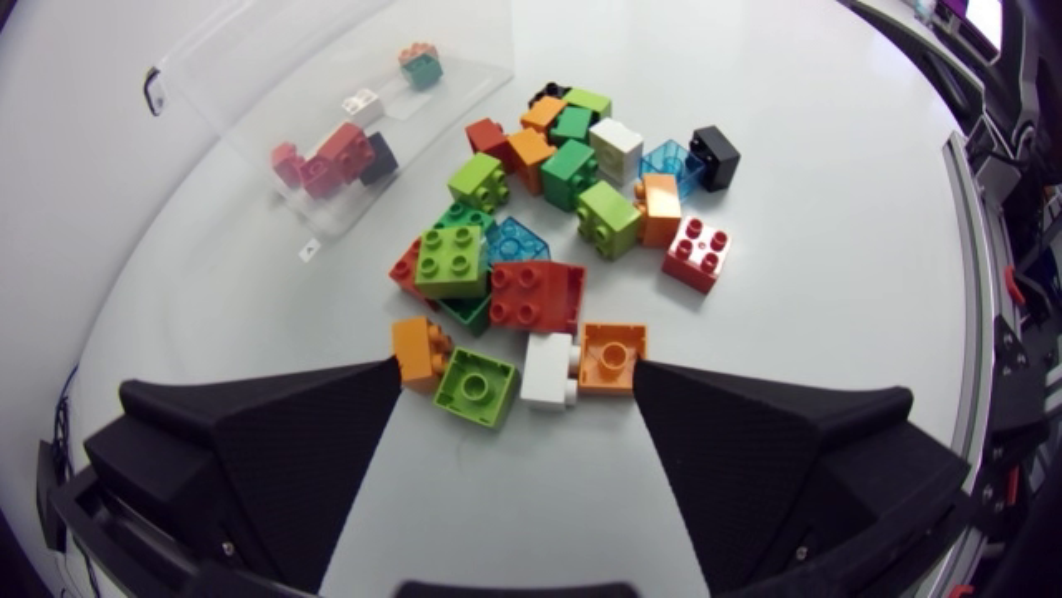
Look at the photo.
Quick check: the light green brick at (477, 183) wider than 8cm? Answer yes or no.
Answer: No.
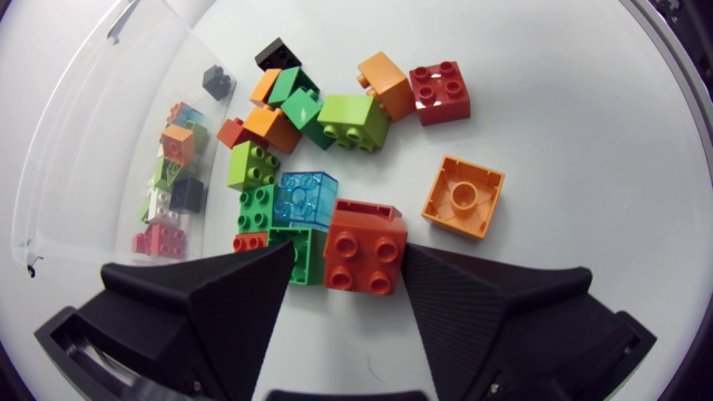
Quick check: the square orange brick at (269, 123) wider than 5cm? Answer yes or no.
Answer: No.
